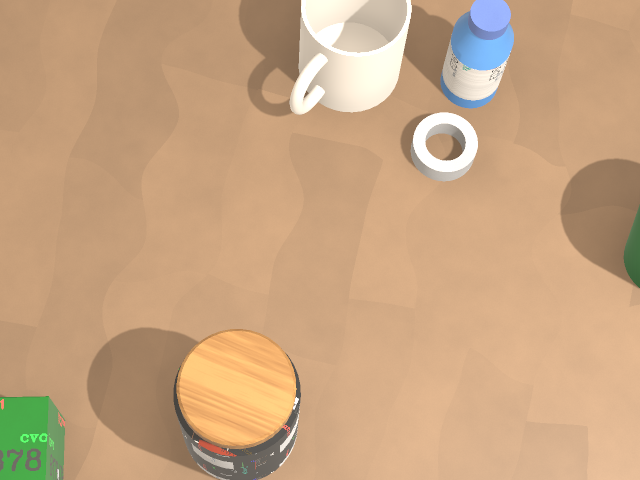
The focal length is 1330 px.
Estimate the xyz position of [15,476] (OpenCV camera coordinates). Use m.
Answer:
(-0.203, 0.157, 0.884)

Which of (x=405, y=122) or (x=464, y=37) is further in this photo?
(x=405, y=122)

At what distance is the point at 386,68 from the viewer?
101.6 centimetres

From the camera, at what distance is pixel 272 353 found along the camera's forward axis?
2.844ft

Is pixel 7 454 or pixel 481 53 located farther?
pixel 481 53

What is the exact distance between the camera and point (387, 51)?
0.988 meters

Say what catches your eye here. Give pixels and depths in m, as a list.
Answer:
- jar [238, 404]: 0.855 m
- bottle [477, 54]: 0.997 m

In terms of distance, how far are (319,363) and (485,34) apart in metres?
0.274

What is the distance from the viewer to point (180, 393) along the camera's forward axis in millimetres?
856

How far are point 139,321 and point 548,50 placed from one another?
15.81 inches

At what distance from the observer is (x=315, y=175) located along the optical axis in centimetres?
105.1

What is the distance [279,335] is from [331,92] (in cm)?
19.6

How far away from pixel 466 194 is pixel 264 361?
0.265 meters

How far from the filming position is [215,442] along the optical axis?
848 millimetres

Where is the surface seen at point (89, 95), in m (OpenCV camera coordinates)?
(-0.185, -0.116, 1.067)

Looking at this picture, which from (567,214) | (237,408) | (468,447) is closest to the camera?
(237,408)

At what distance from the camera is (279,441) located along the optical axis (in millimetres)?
874

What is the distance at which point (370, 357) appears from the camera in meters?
1.002
